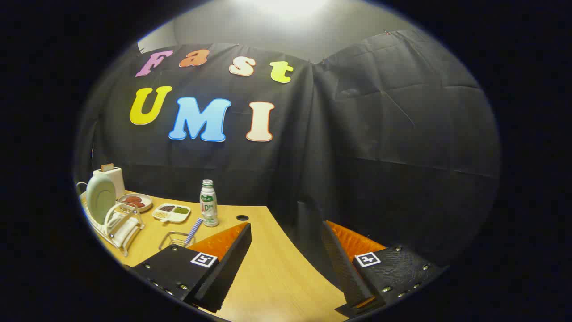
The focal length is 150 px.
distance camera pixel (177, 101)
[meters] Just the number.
0.624
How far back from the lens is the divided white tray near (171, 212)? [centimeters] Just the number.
41.7
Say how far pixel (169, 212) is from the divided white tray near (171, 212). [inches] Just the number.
0.5
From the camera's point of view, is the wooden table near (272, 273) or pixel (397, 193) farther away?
pixel (397, 193)
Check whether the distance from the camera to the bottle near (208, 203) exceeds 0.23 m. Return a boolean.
true
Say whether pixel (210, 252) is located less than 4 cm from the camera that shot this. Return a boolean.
false
